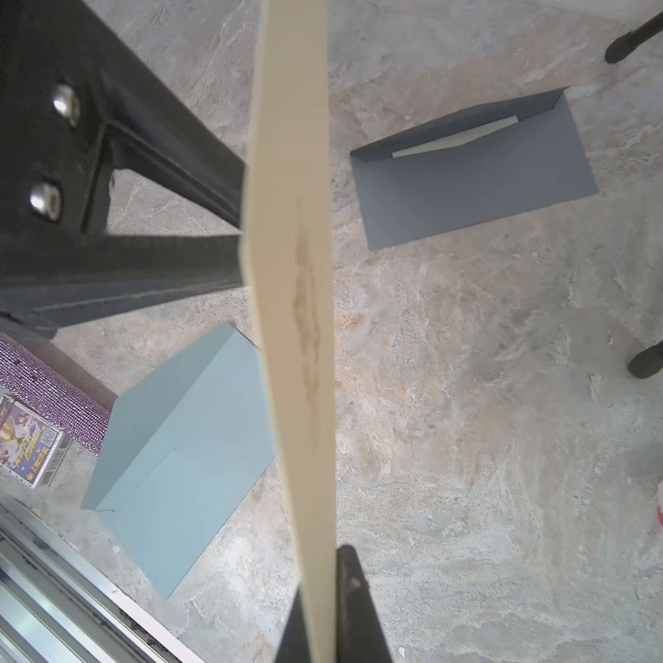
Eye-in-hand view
Along its longest axis, how long is the dark grey envelope seen at 520,169, in cm? 22.7cm.
Width of the dark grey envelope seen at 520,169 please. Measure in cm. 11.3cm.
